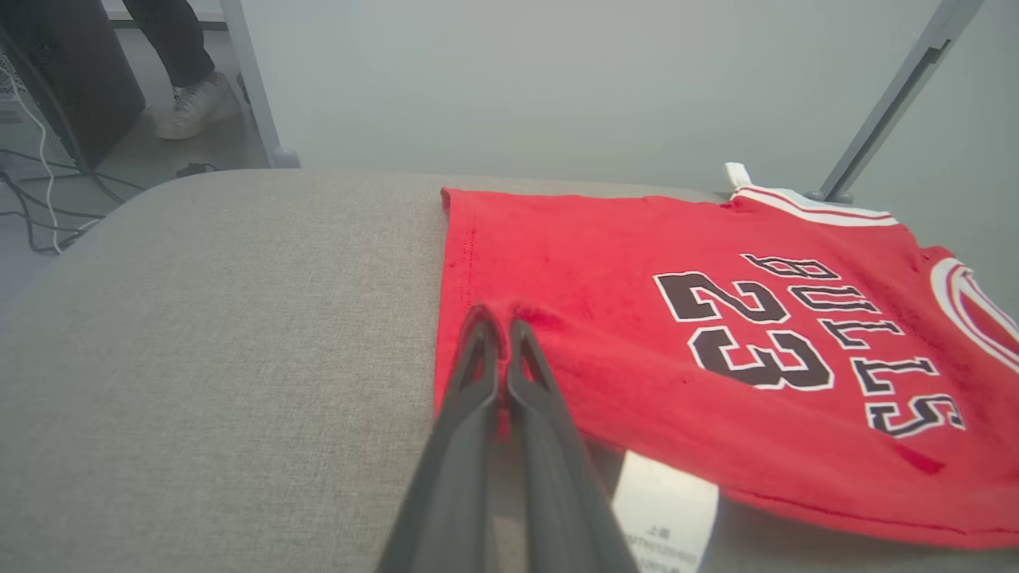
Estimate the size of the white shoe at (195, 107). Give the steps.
Real size ~ 25.3 cm
Edge pixels: (156, 128), (231, 90)
Size in the image = sqrt((231 - 156)**2 + (128 - 90)**2) = 84 px
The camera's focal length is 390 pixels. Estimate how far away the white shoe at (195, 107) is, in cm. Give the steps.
Distance from the camera = focal length * real size / size in the image = 390 * 25.3 / 84 = 117.5 cm
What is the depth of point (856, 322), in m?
0.24
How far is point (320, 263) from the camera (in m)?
0.26
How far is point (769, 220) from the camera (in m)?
0.33
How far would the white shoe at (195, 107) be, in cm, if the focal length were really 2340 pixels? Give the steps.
Distance from the camera = focal length * real size / size in the image = 2340 * 25.3 / 84 = 704.8 cm
